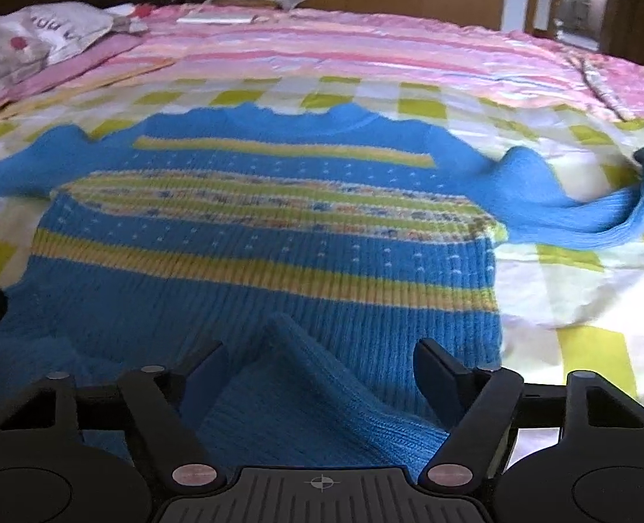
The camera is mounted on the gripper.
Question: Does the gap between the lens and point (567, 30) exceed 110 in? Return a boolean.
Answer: True

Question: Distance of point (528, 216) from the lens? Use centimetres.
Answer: I'd estimate 29.1 cm.

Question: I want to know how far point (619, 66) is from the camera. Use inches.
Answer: 35.5 in from the camera.

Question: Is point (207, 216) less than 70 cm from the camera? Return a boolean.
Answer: True

